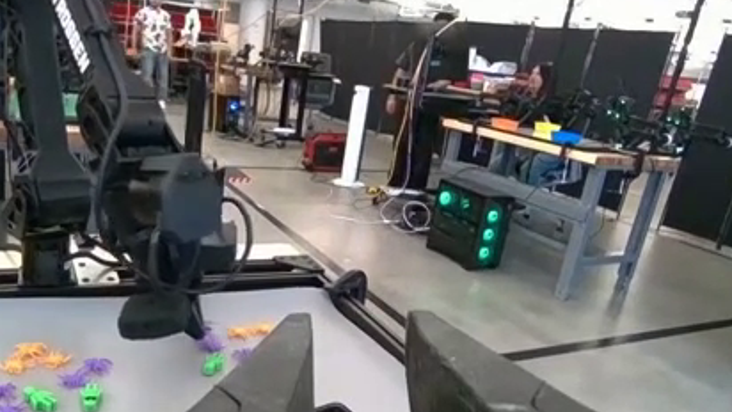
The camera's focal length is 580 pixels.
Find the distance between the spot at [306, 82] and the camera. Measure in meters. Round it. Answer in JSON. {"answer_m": 5.36}
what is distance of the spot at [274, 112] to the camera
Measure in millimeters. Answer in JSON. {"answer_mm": 5619}
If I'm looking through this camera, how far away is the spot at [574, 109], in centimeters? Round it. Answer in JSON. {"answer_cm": 369}
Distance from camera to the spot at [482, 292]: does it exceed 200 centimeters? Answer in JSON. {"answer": true}
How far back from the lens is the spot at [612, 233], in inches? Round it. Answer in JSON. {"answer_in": 159}
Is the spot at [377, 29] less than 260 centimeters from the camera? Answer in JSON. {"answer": false}
